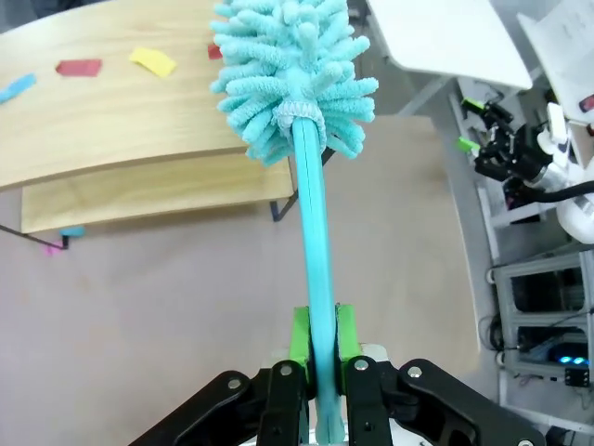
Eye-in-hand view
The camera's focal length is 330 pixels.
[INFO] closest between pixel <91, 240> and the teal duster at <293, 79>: The teal duster at <293, 79>
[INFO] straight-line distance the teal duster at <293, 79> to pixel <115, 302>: 53.6 centimeters
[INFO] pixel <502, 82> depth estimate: 87.3 centimeters
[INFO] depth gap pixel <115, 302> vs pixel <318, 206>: 39.2 centimeters
